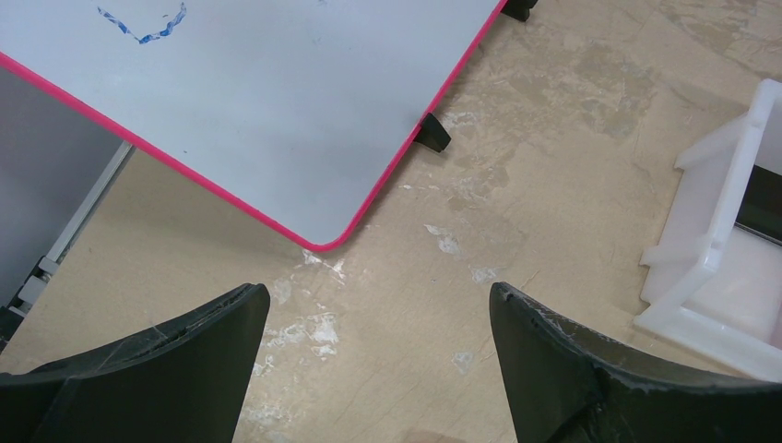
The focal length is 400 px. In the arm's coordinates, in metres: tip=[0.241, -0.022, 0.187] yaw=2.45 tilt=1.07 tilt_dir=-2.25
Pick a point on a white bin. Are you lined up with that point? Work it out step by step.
White bin: pixel (710, 249)
Spot straight below the gripper: (393, 309)
Offset right in the picture ~ 0.197 m
Offset up in the picture ~ 0.032 m
Picture right, in the arm's axes = (cos(yaw), sin(yaw)) = (cos(2.45), sin(2.45)) = (-0.770, 0.638)
Picture up, in the arm's axes = (-sin(yaw), cos(yaw)) = (-0.638, -0.770)
Move = offset right * picture right + offset up * picture up = 0.197 * (-0.770, 0.638) + 0.032 * (-0.638, -0.770) = (-0.172, 0.101) m
New position = tip + move = (0.241, -0.022) + (-0.172, 0.101) = (0.069, 0.079) m
Distance to move = sqrt((-0.172)**2 + 0.101**2) = 0.199 m
Lined up (within 0.02 m)? 0.199 >= 0.02, so no
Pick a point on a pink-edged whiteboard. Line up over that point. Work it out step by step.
Pink-edged whiteboard: pixel (231, 92)
Spot straight below the gripper: (393, 309)
Offset right in the picture ~ -0.096 m
Offset up in the picture ~ 0.125 m
Picture right, in the arm's axes = (cos(yaw), sin(yaw)) = (cos(2.45), sin(2.45)) = (-0.770, 0.638)
Picture up, in the arm's axes = (-sin(yaw), cos(yaw)) = (-0.638, -0.770)
Move = offset right * picture right + offset up * picture up = -0.096 * (-0.770, 0.638) + 0.125 * (-0.638, -0.770) = (-0.006, -0.157) m
New position = tip + move = (0.241, -0.022) + (-0.006, -0.157) = (0.235, -0.179) m
Distance to move = sqrt((-0.006)**2 + (-0.157)**2) = 0.157 m
Lined up before the move (within 0.02 m)? 0.157 >= 0.02, so no
